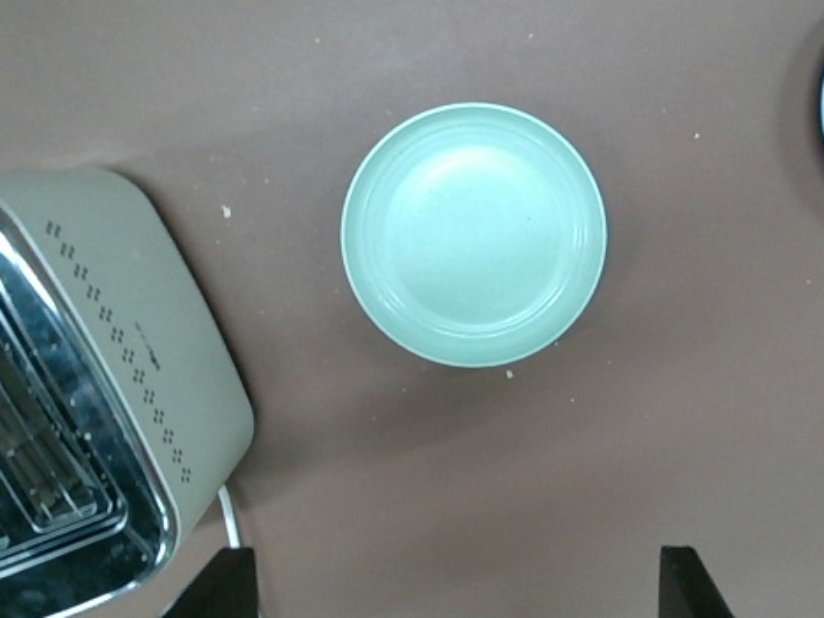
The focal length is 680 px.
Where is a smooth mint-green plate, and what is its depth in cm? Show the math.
Position in the image: (472, 215)
Endpoints: (342, 235), (606, 235)
Span in pixels = 606 − 342 = 264 px
True span ≈ 19.9 cm
Distance = focal length × true span ÷ span in pixels = 680 × 19.9 ÷ 264 = 51.3 cm
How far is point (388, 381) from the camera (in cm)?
55.6
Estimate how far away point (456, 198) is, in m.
0.522
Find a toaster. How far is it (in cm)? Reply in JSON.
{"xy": [88, 388], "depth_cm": 35.8}
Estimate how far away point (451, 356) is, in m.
0.537
